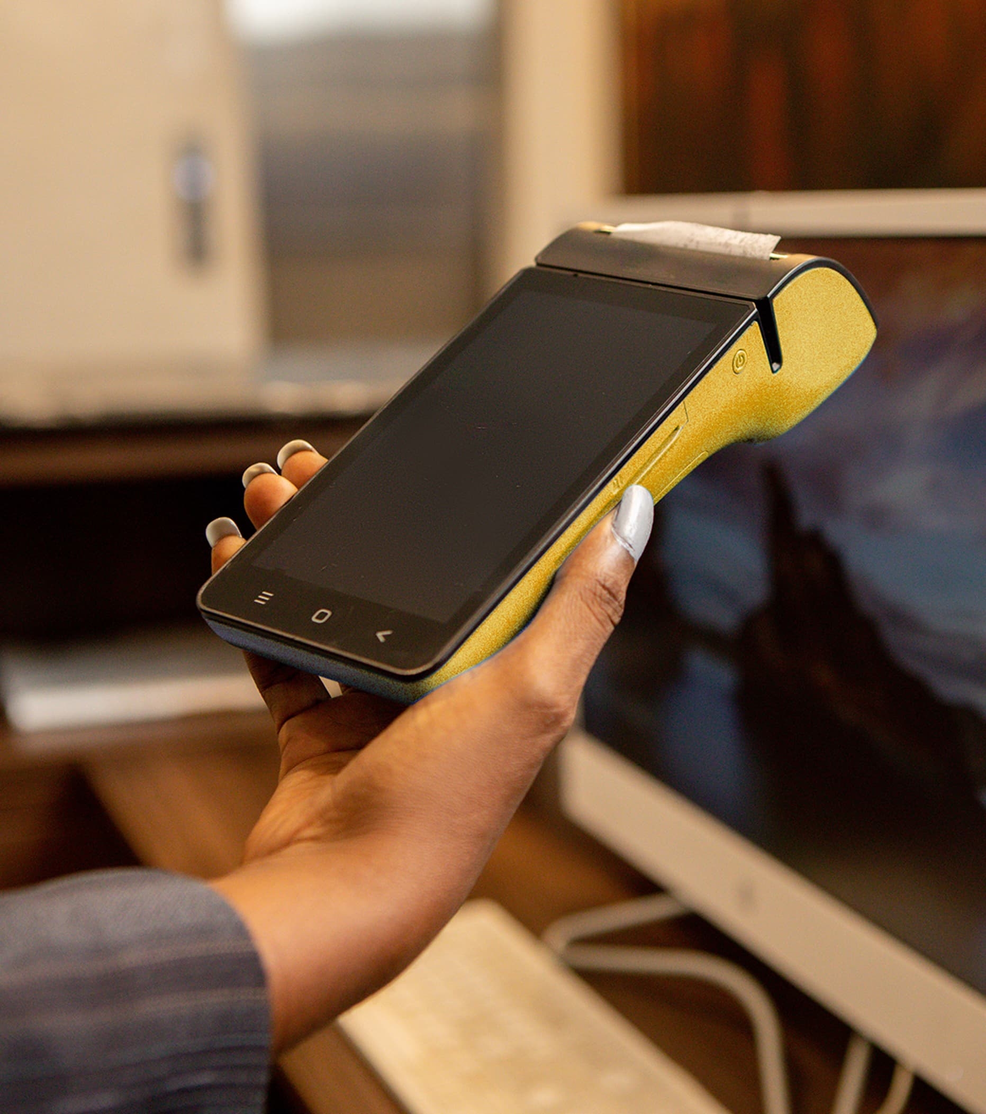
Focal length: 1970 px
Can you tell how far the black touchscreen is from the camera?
20.5 inches
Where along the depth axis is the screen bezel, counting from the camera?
19.0 inches
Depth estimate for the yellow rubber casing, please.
19.9 inches
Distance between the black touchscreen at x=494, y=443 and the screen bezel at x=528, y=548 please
1.9 inches
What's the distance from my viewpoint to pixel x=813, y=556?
25.1 inches
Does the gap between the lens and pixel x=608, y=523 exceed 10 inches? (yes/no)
yes
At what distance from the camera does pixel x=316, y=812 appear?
19.0 inches
